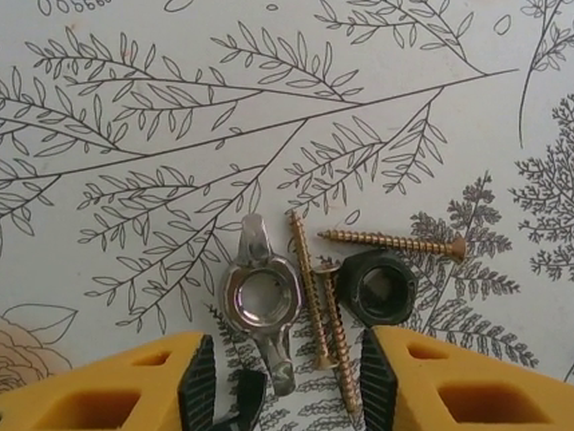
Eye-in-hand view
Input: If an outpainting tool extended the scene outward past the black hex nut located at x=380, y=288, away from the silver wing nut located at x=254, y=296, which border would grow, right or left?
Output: right
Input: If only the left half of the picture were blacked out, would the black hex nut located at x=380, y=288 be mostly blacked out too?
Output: no
